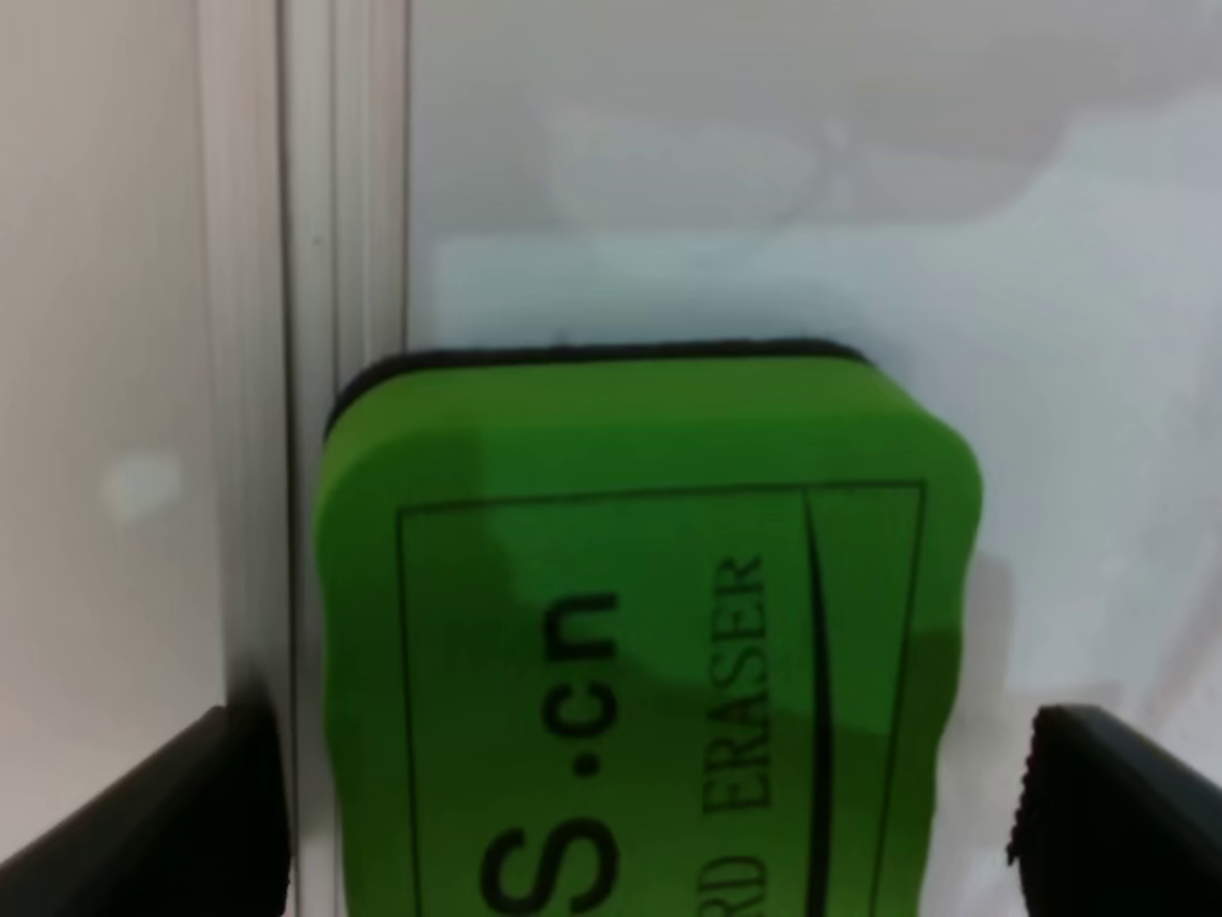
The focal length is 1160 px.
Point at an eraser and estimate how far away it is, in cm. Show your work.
Position in the image: (650, 633)
Edge pixels: (325, 628), (961, 628)
Span in pixels = 961 - 325 = 636 px
Physical span ≈ 5.3 cm
Distance from the camera = focal length · physical span / span in pixels = 1160 · 5.3 / 636 = 9.7 cm
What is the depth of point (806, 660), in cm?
9.8
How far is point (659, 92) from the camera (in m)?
0.100
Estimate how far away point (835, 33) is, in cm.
10.1
